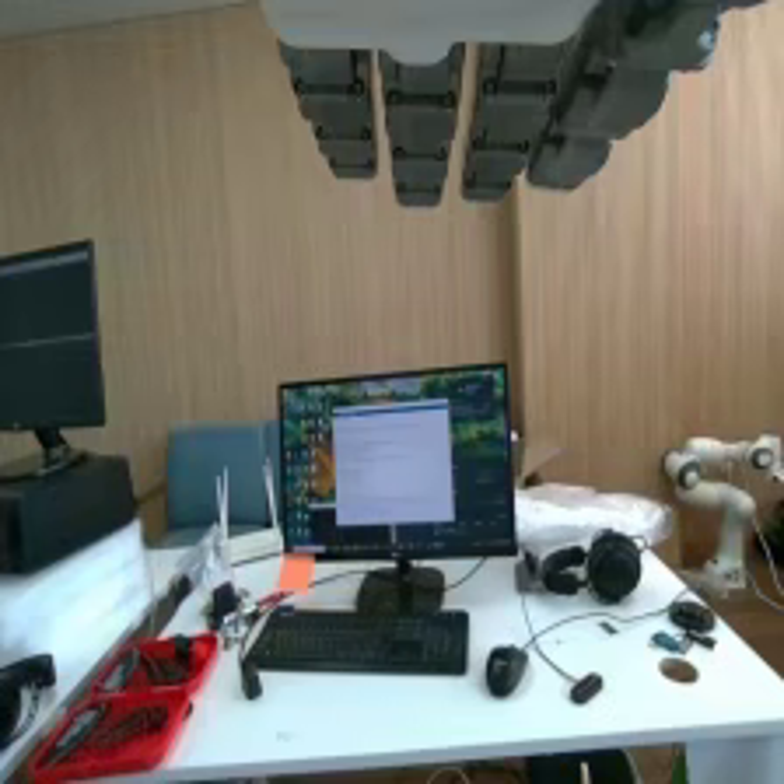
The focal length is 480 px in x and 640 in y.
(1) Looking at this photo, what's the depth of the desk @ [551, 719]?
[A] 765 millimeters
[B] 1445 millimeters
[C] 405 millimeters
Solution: A
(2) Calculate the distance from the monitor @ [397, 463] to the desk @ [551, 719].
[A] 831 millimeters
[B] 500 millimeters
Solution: B
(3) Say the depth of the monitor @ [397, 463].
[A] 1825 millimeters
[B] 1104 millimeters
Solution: B
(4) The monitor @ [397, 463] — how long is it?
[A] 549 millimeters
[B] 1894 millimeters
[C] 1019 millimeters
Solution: A
